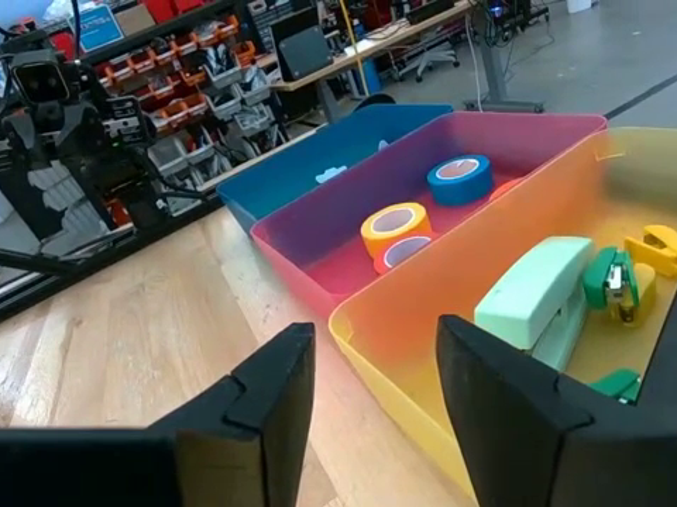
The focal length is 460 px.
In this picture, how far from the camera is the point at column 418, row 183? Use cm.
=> 49.6 centimetres
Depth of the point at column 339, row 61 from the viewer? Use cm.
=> 230.5 centimetres
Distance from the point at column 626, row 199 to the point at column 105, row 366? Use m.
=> 0.485 metres
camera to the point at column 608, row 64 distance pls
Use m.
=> 3.146 metres
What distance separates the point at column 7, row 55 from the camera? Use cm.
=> 50.0 centimetres
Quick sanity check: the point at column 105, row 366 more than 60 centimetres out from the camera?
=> no
